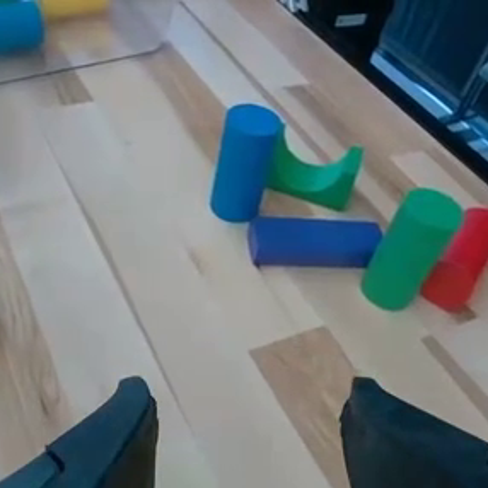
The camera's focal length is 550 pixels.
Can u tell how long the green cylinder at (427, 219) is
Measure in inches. 2.6in
